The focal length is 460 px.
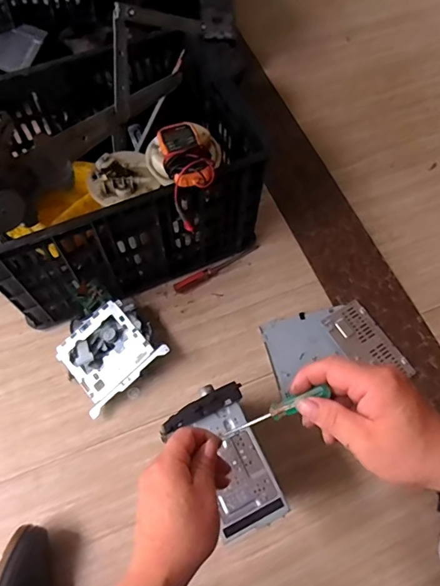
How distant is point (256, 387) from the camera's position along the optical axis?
0.839 m

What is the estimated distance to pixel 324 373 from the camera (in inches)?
14.02

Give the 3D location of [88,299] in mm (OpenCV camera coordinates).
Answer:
(-238, 12, 830)

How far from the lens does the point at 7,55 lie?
91.3 cm

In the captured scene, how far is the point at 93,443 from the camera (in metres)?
0.800

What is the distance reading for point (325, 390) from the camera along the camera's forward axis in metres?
0.365

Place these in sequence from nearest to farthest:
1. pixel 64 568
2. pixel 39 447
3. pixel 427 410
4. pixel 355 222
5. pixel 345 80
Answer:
pixel 427 410 < pixel 64 568 < pixel 39 447 < pixel 355 222 < pixel 345 80

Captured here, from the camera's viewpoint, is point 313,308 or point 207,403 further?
point 313,308

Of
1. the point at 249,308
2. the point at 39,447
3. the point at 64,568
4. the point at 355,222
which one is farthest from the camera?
the point at 355,222

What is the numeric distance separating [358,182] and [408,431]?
81.4cm

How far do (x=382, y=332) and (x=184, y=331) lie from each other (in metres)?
0.382

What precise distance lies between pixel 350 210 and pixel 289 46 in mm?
538

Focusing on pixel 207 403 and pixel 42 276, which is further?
pixel 42 276

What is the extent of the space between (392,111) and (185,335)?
0.783 meters

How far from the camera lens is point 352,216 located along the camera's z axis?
100.5 cm

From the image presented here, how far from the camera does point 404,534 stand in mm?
735

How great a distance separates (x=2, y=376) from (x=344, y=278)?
692 mm

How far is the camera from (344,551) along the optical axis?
721mm

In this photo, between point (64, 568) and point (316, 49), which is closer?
point (64, 568)

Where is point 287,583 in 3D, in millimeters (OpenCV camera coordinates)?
(103, 443, 701)

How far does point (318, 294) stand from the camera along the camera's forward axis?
927mm

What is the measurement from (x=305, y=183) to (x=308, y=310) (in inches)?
12.14

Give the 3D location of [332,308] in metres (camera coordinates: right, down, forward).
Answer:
(0.224, 0.030, 0.912)
